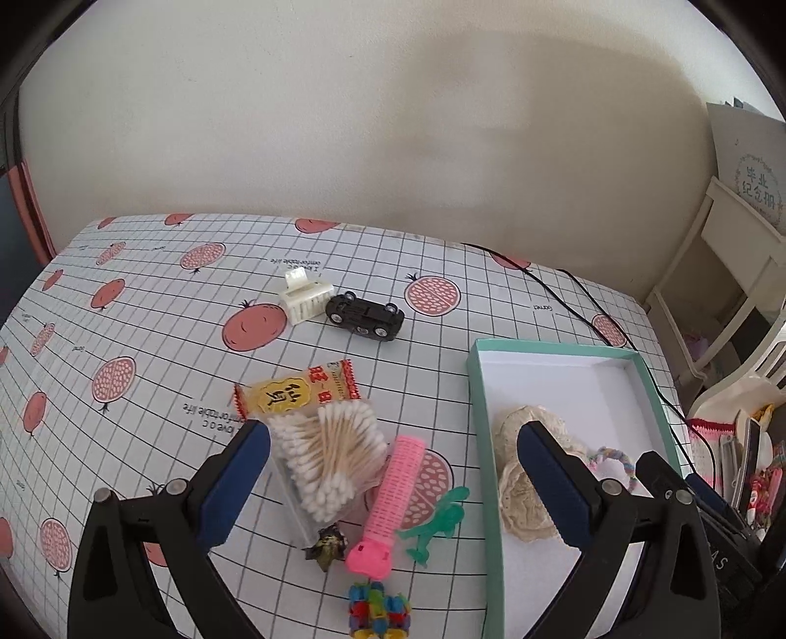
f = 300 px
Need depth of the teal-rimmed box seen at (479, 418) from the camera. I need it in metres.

0.232 m.

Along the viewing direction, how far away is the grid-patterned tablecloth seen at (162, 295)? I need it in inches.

12.0 in.

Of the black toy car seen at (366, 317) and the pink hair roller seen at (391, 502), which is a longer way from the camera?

The black toy car.

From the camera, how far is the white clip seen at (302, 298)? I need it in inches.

11.0 in.

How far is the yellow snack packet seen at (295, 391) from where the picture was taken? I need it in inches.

8.7 in.

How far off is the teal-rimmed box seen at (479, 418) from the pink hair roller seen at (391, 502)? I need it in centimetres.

10.0 cm.

